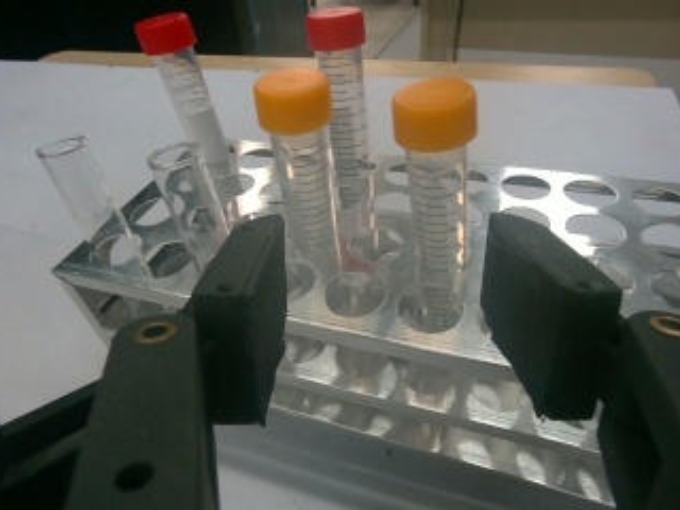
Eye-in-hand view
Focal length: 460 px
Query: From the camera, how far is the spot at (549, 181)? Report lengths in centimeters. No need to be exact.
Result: 18 cm
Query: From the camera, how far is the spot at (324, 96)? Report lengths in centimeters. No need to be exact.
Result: 12 cm
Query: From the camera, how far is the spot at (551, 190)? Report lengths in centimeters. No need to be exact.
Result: 17 cm
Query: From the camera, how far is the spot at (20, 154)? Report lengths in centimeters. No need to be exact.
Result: 41 cm
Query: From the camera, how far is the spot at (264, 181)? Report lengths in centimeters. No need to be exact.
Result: 20 cm
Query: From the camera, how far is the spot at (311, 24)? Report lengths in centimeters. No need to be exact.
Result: 16 cm
